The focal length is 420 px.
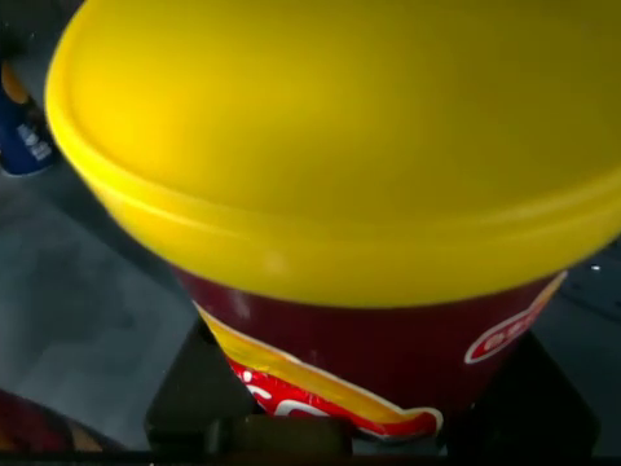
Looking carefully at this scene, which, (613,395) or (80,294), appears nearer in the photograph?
(613,395)

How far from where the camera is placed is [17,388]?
26.6 centimetres

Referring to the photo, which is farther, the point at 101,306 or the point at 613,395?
the point at 101,306

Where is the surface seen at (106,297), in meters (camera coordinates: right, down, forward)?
(-0.145, 0.046, 0.302)

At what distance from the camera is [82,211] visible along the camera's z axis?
0.36 meters

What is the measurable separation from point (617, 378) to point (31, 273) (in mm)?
393

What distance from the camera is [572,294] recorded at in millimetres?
253

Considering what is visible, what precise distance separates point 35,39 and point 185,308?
1.545ft

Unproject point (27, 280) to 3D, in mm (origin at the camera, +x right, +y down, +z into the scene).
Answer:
(-215, 36, 321)

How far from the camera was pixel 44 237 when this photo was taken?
347 millimetres

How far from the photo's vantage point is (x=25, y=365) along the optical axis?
27.6cm

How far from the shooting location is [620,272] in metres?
0.22

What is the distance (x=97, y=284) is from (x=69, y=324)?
0.109 ft

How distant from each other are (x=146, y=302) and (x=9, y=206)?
7.46 inches

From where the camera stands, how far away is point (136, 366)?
26.6 cm

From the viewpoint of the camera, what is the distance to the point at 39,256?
334mm

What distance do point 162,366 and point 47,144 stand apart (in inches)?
10.97

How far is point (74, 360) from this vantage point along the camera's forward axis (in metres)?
0.27

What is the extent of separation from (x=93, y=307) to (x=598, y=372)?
316 mm

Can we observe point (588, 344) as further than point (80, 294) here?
No

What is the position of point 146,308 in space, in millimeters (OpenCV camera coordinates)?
(-113, 52, 292)
